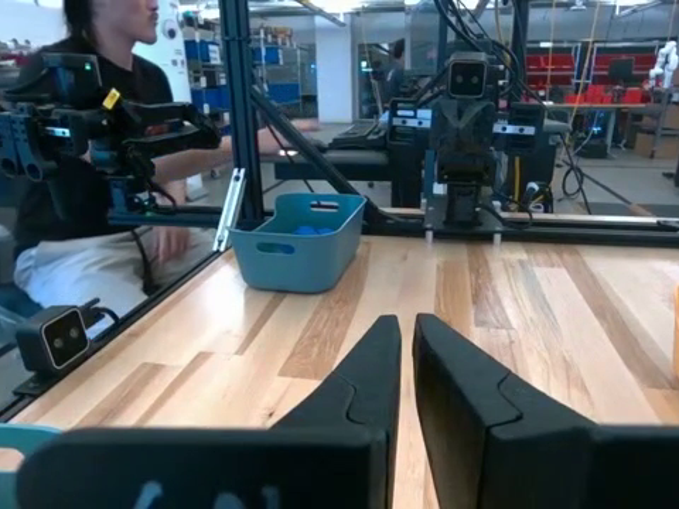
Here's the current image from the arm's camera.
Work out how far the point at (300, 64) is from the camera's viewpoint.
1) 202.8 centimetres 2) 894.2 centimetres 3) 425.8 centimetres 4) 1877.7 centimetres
3
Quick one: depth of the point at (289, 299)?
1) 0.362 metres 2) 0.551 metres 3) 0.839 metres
2
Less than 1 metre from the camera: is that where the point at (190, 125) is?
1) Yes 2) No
1
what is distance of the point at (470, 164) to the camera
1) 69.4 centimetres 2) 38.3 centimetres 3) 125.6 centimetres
1
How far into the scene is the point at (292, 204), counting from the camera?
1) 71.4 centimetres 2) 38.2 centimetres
1
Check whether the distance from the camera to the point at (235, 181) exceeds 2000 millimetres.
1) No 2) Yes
1
